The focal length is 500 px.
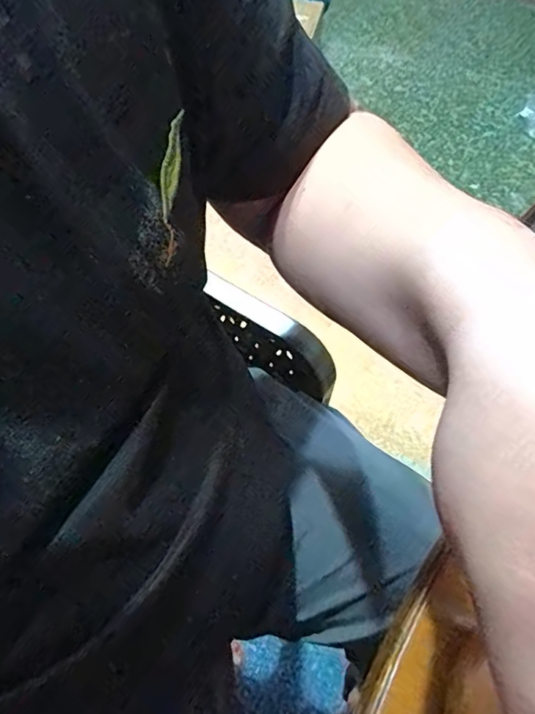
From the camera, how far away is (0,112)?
0.17m

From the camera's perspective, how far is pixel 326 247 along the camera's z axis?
27.2 cm

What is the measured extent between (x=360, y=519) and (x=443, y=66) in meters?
2.47

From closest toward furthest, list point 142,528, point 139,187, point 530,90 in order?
point 139,187 → point 142,528 → point 530,90

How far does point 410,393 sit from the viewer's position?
3.894 feet

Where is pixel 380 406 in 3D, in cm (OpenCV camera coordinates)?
(26.9, 11.8, 119.4)

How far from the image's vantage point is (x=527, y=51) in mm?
2113

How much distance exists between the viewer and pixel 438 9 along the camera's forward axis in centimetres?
237.2

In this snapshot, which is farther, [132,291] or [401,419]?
[401,419]

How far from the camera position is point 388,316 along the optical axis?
0.707 ft

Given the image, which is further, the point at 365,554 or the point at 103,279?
the point at 365,554

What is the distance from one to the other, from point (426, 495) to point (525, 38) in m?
2.48

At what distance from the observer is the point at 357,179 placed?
256 mm

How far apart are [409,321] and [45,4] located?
0.17 metres

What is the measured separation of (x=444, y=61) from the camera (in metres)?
2.30

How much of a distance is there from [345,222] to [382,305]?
0.06m

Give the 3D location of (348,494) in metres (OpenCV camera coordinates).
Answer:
(0.075, 0.126, 0.459)

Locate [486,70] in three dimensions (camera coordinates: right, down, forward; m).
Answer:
(0.935, -1.220, 2.140)

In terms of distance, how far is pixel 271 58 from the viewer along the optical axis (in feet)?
0.85

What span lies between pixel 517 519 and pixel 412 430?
1089mm

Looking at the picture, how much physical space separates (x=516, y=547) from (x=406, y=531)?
1.189 feet

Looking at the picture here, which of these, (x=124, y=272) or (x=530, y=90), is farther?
(x=530, y=90)

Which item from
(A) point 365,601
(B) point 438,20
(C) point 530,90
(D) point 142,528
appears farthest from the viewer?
(B) point 438,20
